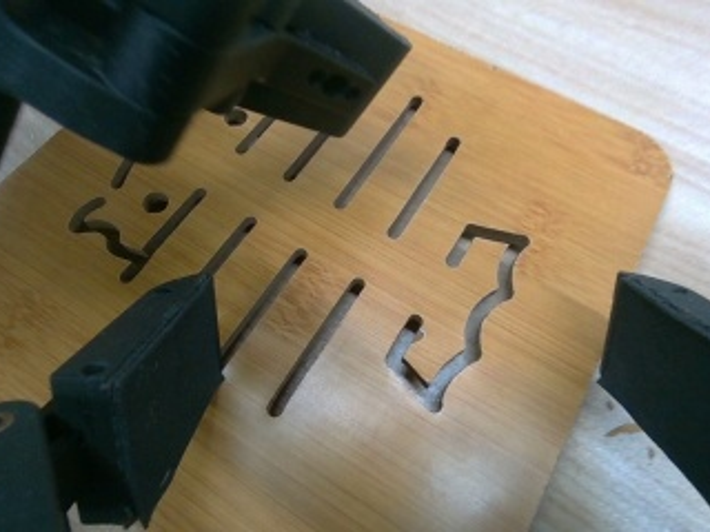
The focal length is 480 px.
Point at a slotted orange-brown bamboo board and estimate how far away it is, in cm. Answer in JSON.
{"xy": [362, 462], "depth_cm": 10.1}
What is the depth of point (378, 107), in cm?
13.3
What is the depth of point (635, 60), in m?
0.142
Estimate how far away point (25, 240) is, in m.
0.117
